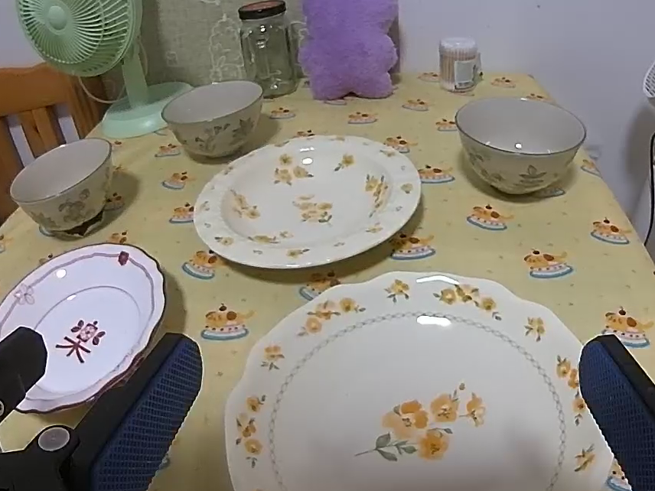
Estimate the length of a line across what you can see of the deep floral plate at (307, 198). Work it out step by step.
Real size: about 20.2 cm
Edges: (199, 234), (416, 170)
Size in the image = sqrt((416 - 199)^2 + (234 - 170)^2) = 226 px
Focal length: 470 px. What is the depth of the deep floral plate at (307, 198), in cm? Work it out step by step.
Depth = focal length * real size / size in the image = 470 * 20.2 / 226 = 42.0 cm
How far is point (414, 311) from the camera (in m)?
0.315
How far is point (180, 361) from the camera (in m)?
0.097
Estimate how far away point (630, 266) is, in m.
0.363
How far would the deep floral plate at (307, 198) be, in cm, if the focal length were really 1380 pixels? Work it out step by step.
Depth = focal length * real size / size in the image = 1380 * 20.2 / 226 = 123.3 cm
